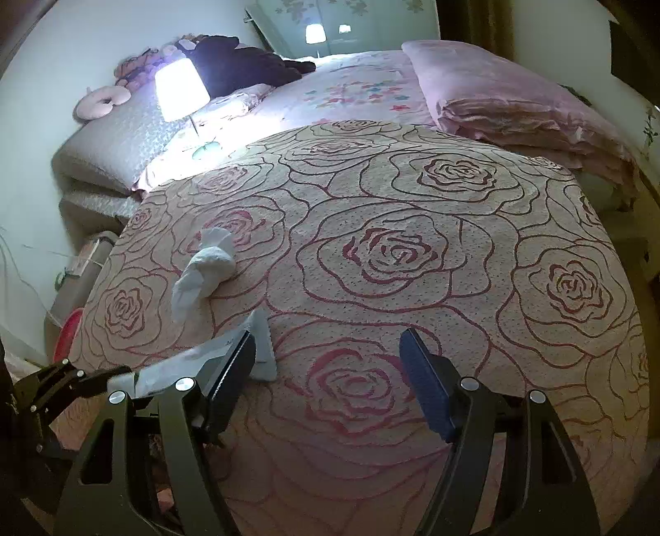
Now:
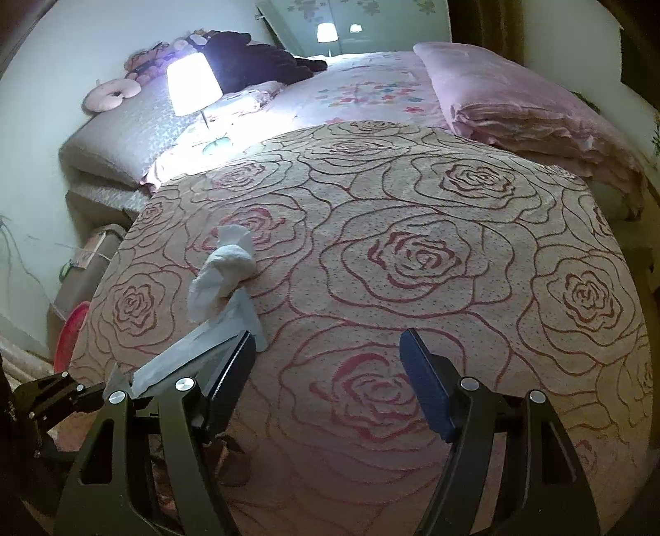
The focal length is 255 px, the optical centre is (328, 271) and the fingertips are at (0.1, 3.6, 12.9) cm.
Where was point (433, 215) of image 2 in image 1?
[409, 211]
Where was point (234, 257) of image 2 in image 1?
[214, 258]
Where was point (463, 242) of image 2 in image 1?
[440, 236]
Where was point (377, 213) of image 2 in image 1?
[353, 211]
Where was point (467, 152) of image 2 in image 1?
[448, 147]
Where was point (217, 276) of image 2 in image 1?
[198, 278]
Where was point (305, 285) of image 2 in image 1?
[282, 284]
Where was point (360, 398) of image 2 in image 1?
[334, 393]
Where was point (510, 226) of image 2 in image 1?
[490, 218]
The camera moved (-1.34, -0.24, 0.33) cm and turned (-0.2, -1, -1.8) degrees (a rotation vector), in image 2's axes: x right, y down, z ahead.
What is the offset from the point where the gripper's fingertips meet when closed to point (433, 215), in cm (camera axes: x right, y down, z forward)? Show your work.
Same point in image 1: (409, 211)
Lens distortion: too large to triangulate
Depth ≈ 18.4 cm
Right of the camera ≈ 8.2 cm
Down from the camera ≈ -4.3 cm
Offset = (right, down, depth) - fingertips = (8.2, -4.3, 18.4) - (0.1, 3.6, 12.9) = (8.1, -7.9, 5.5) cm
Would the fingertips close on that exact spot? no
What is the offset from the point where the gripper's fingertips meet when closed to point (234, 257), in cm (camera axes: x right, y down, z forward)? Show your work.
Same point in image 1: (214, 258)
Lens distortion: too large to triangulate
Depth ≈ 16.7 cm
Right of the camera ≈ -6.4 cm
Down from the camera ≈ -1.0 cm
Offset = (right, down, depth) - fingertips = (-6.4, -1.0, 16.7) - (0.1, 3.6, 12.9) = (-6.5, -4.6, 3.8) cm
Would the fingertips close on that exact spot? no
